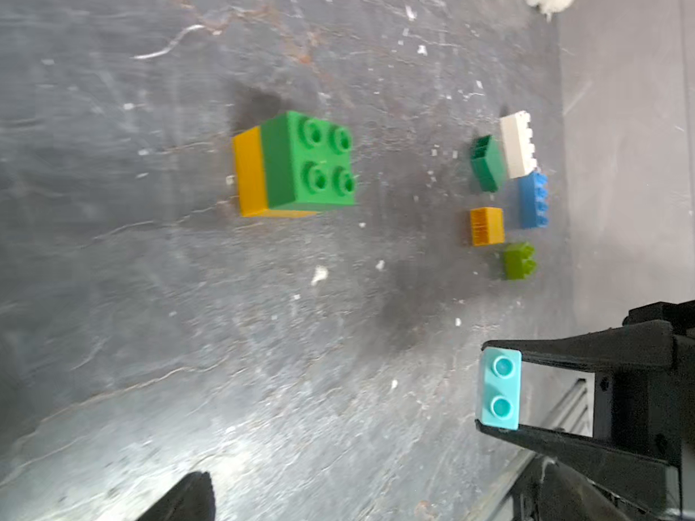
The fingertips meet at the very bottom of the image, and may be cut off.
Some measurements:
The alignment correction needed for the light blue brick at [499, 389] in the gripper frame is 5.4cm right and 3.0cm down.
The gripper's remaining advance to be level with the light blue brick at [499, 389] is 6.9cm.
